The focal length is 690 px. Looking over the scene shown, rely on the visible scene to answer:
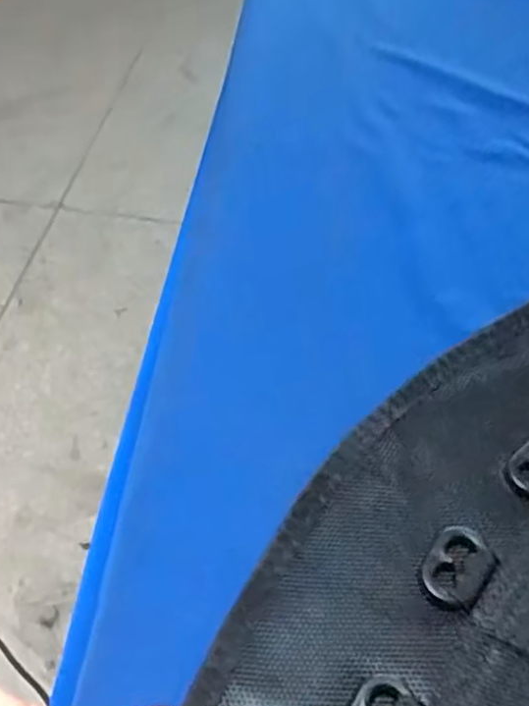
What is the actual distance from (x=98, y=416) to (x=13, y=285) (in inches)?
15.67

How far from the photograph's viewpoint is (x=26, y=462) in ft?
3.832

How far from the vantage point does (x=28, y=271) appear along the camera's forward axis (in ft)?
4.858

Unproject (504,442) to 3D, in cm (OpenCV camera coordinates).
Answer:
(12.4, 4.7, 37.3)

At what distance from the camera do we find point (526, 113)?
24.34 inches

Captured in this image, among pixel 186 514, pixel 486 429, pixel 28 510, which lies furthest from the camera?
pixel 28 510

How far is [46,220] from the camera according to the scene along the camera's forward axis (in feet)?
5.316

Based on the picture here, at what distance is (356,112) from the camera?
0.582 m

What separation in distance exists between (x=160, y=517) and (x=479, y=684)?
373 millimetres

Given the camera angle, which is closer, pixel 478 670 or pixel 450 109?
pixel 478 670

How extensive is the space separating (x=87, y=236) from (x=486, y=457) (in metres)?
1.356

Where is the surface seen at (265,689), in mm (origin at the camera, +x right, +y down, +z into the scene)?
(0, 143, 284)

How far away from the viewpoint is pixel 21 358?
1333 mm

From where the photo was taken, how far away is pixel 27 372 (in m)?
1.317

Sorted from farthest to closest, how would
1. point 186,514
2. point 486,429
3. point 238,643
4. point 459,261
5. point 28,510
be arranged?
point 28,510
point 186,514
point 459,261
point 486,429
point 238,643

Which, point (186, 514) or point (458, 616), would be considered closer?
point (458, 616)

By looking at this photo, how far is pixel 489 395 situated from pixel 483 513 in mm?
75

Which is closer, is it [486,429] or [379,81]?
[486,429]

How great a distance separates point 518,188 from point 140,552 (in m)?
0.431

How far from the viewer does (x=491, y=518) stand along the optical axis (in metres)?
0.343

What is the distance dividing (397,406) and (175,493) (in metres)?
0.287

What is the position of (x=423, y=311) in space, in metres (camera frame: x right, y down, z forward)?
(0.115, -0.030, 0.528)

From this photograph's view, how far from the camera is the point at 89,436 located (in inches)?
47.40
